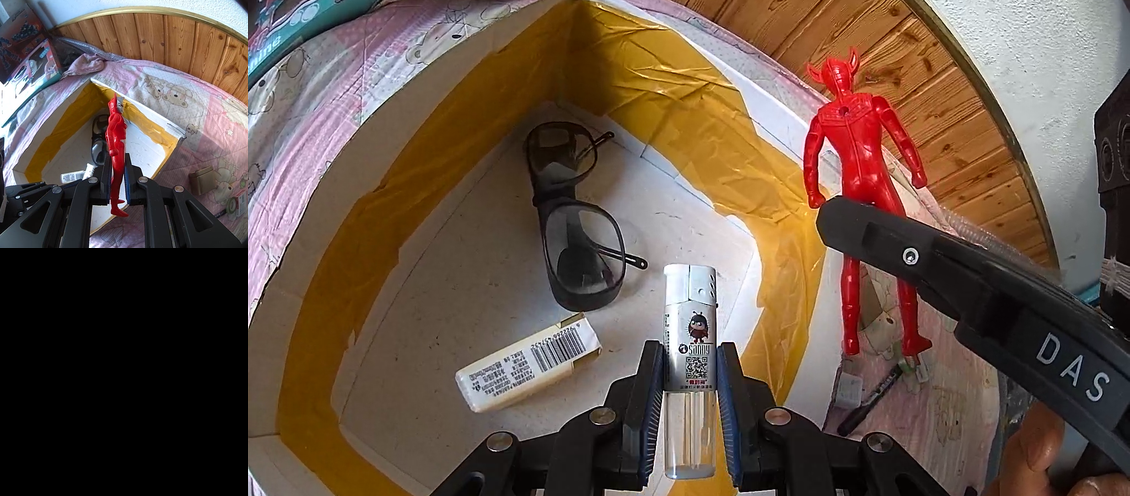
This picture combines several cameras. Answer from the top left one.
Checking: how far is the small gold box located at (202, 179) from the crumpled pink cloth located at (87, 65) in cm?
about 53.8 centimeters
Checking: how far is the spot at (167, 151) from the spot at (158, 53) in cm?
about 32.0 centimeters
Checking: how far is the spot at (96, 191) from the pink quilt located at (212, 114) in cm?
about 36.1 centimeters
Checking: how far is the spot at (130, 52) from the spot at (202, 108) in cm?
about 32.8 centimeters
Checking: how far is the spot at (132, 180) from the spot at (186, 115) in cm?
about 28.0 centimeters
